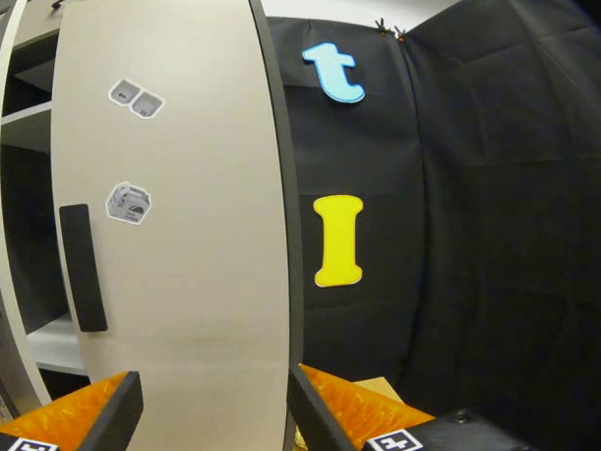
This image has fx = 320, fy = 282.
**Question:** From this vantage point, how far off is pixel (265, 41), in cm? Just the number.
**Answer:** 34.4

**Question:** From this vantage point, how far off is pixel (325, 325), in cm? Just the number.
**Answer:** 112.7

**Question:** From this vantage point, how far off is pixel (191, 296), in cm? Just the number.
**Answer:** 32.0

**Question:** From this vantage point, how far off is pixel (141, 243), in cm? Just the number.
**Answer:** 29.8

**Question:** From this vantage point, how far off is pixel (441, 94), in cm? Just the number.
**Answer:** 103.6

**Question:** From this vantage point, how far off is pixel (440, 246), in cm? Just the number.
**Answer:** 110.5

